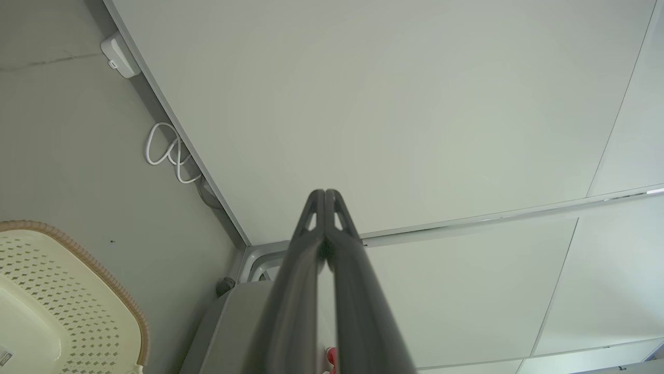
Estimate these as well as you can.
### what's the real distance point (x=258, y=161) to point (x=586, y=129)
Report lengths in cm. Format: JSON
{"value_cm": 93.5}

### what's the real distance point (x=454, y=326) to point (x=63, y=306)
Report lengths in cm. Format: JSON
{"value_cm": 138.6}

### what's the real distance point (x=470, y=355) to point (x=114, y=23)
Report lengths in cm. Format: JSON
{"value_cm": 200.4}

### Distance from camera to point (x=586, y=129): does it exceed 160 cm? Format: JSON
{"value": false}

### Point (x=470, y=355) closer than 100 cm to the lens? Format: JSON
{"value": false}

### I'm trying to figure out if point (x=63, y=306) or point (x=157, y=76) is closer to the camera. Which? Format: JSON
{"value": "point (x=63, y=306)"}

